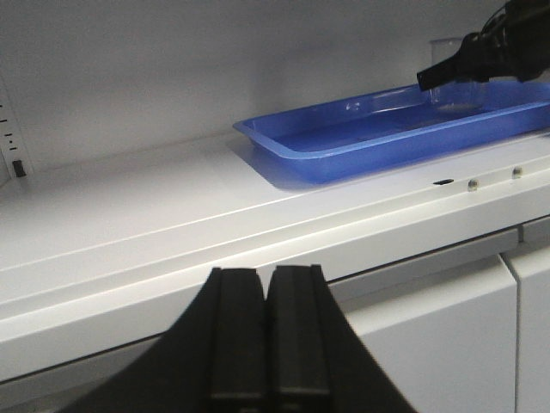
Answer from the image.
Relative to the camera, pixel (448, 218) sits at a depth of 29 centimeters.
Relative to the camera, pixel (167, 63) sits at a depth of 64 centimeters.
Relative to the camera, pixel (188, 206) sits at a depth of 37 centimeters.
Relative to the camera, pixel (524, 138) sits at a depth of 40 centimeters.
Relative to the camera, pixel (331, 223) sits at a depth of 30 centimeters.
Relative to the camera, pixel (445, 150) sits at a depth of 39 centimeters.
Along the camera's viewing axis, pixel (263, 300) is 10 centimeters out.
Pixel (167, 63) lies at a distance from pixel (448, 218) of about 49 centimeters.
